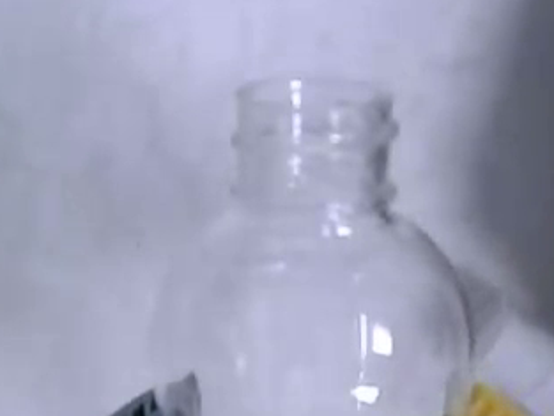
Compute the depth of point 517,353 in camera coordinates. No need to be exact. About 18 centimetres.
Give the depth of point 243,87 relative to the camera. No need to be exact. About 18 centimetres.
How far does the camera sit from point 117,177? No need to be exact. About 18 centimetres.
I want to know how far point 202,216 is from the camera. No need to be exact. About 18 centimetres.
Work out how far point 452,123 is from the camera's viewpoint. No need to be exact. About 18 centimetres.
So how far away from us is point 521,284 in this picture? No need to be exact. About 18 centimetres.
